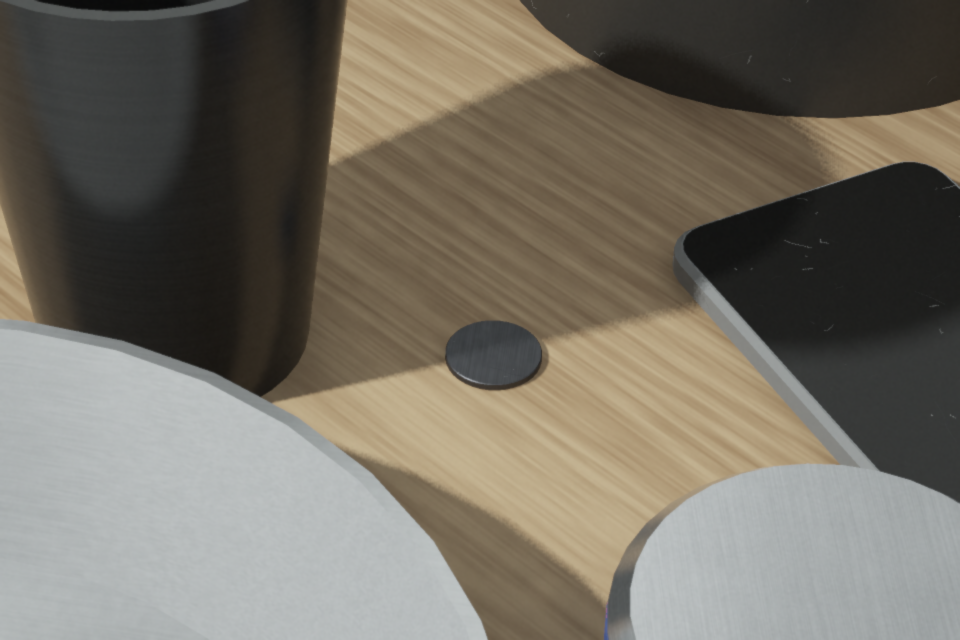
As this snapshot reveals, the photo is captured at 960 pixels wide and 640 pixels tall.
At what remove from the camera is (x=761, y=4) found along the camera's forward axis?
1.932 ft

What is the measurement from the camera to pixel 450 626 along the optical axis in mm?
422

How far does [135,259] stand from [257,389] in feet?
0.177

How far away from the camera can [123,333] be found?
1.642ft

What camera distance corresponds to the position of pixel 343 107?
61.0cm

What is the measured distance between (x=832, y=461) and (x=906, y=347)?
0.035 m

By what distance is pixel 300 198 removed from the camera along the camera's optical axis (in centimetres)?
49.4

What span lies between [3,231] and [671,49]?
0.174m

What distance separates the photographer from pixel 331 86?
0.487m

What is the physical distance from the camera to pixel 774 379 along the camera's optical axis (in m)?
0.529

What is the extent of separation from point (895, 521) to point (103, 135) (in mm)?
168

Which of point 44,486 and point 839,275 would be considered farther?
point 839,275

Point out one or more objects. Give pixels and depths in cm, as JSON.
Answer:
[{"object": "coin", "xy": [493, 355], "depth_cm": 53.6}]

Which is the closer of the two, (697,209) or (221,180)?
(221,180)

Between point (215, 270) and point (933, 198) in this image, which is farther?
point (933, 198)

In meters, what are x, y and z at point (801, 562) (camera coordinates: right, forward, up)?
(0.060, 0.445, -0.045)

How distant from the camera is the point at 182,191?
471 mm

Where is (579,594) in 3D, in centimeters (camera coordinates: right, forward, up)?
(2.0, 48.5, -5.6)
